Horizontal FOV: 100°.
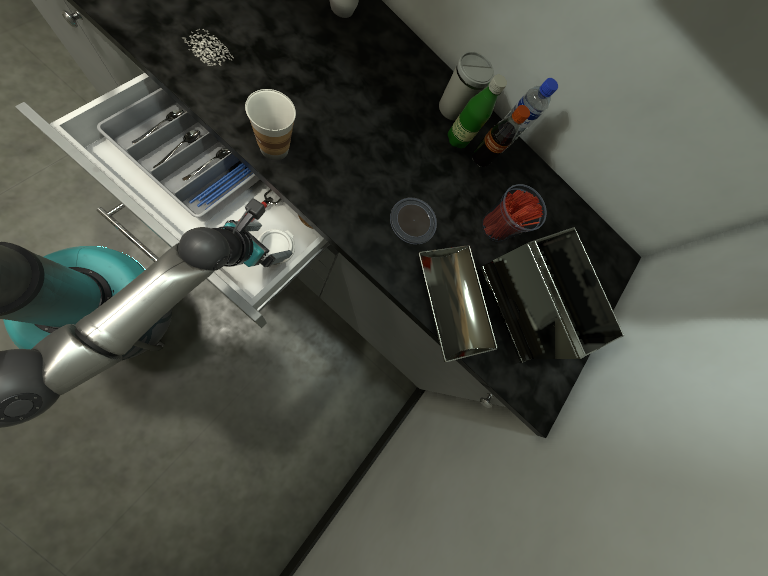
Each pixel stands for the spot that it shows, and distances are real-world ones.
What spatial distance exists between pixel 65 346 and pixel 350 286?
0.649 metres

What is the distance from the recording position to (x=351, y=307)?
115.0 cm

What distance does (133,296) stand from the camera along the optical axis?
0.433 m

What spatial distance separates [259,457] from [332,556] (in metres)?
0.455

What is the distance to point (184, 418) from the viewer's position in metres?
1.250

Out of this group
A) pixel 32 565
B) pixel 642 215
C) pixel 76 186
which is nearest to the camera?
pixel 642 215

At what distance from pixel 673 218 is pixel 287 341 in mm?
1358

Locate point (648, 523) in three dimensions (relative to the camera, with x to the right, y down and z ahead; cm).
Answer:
(37.5, 33.4, 45.5)

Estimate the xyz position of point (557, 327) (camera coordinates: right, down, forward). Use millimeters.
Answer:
(329, 75, 609)

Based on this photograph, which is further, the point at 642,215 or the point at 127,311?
the point at 642,215

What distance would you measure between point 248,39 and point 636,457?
1.129 metres

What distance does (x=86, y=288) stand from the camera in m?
0.847

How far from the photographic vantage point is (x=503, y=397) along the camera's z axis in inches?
27.65

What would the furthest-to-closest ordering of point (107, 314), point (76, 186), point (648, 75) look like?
point (76, 186) > point (648, 75) > point (107, 314)

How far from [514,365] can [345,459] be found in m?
0.969

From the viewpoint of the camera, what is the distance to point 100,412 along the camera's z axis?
1.184 m

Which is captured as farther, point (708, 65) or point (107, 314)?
point (708, 65)

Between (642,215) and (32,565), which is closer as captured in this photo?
(642,215)

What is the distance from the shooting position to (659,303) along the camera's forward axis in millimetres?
736

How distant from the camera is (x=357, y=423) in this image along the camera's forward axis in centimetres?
141.7

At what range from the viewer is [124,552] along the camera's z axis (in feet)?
3.667

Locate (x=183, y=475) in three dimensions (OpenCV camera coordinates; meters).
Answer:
(-0.756, 0.707, 1.210)

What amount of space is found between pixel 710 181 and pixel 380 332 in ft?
3.046
